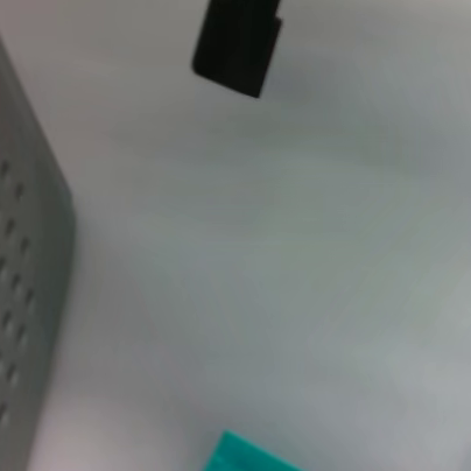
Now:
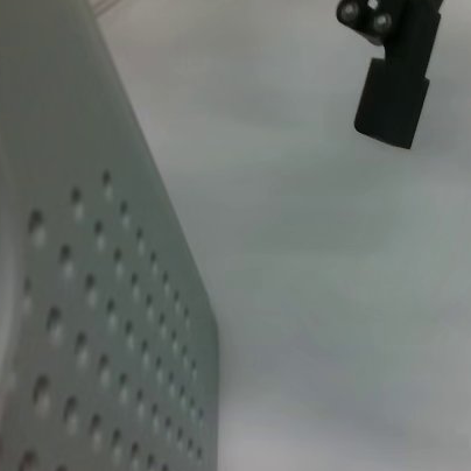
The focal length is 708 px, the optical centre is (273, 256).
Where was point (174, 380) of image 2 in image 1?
[8, 266]
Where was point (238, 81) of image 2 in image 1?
[147, 5]
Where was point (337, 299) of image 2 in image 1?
[209, 224]
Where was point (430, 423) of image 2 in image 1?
[274, 345]
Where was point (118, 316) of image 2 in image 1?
out of view
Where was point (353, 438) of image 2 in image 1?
[202, 352]
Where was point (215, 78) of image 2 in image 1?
[125, 0]
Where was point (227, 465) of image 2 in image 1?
[80, 366]
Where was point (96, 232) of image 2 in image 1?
out of view
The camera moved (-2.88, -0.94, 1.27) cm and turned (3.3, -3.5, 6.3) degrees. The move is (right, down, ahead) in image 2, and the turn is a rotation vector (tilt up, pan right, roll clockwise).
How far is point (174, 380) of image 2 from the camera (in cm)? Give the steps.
Same point in image 1: (8, 266)
Lens distortion: small
Corrected for the turn = (8, 266) rotated by (-3.3, 3.5, -6.3) degrees = (60, 332)
Shift in x = 60 − 174 = -114 px
Pixels from centre = 60 − 273 = -213 px
Depth = (focal length × move right − pixels from centre × move ahead) / shift = (708 × (-2.88) − (-213) × 1.27) / (-114) = (-2039.04 − (-270.51)) / (-114) = -1768.53 / (-114) = 15.5 cm
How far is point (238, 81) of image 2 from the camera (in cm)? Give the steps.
Same point in image 1: (147, 5)
Lens distortion: small
Corrected for the turn = (147, 5) rotated by (-3.3, 3.5, -6.3) degrees = (169, 65)
Shift in x = 169 − 238 = -69 px
Pixels from centre = 169 − 273 = -104 px
Depth = (focal length × move right − pixels from centre × move ahead) / shift = (708 × (-2.88) − (-104) × 1.27) / (-69) = (-2039.04 − (-132.08)) / (-69) = -1906.96 / (-69) = 27.6 cm
